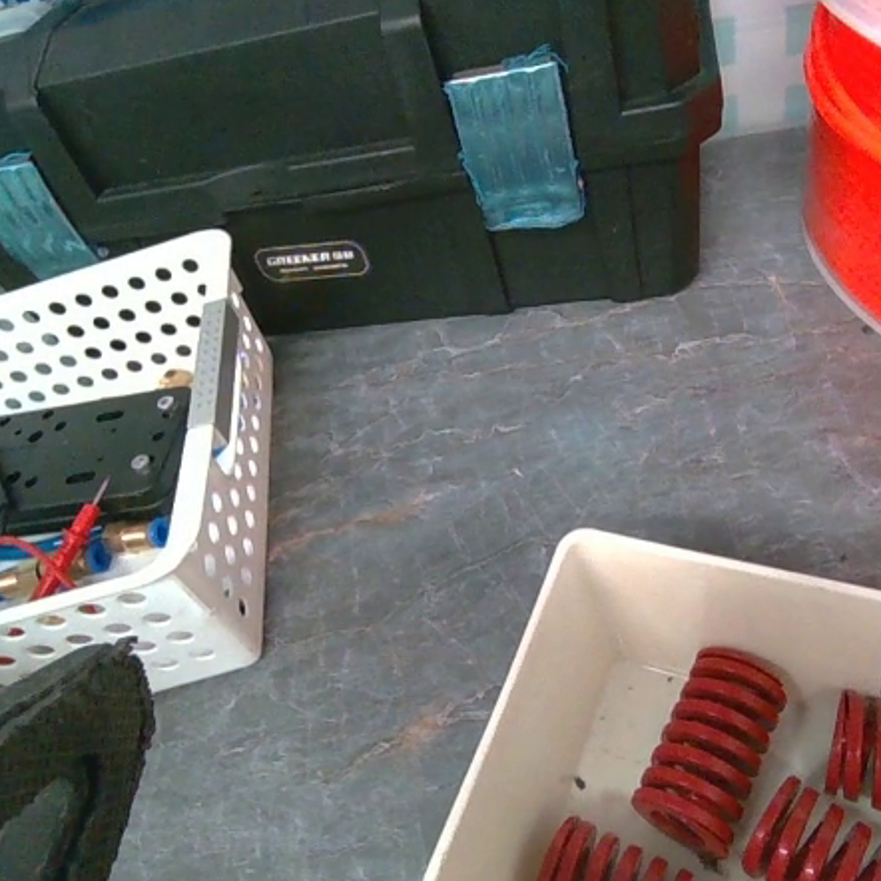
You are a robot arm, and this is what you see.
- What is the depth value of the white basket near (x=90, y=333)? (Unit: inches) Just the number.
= 16.0
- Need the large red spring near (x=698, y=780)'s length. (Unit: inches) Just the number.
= 2.2
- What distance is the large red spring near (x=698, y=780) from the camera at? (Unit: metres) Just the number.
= 0.213
